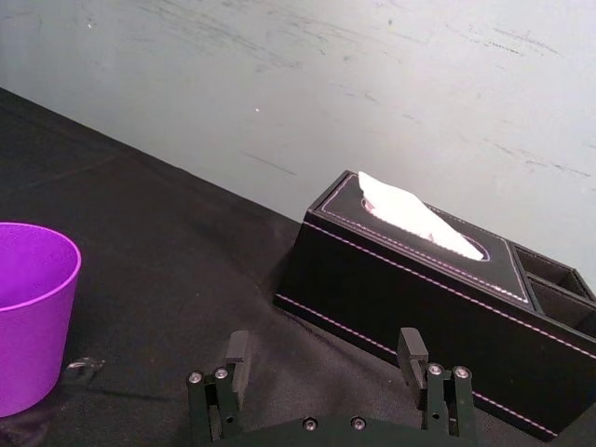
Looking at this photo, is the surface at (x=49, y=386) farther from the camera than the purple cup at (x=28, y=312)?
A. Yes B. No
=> A.
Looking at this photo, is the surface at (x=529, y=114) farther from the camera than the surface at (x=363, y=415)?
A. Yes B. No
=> A.
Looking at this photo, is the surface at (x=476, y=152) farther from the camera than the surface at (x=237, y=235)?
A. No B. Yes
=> B.
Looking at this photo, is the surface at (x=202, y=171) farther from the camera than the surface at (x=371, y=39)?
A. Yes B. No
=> A.
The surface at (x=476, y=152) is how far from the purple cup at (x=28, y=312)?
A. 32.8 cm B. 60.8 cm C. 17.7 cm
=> B.
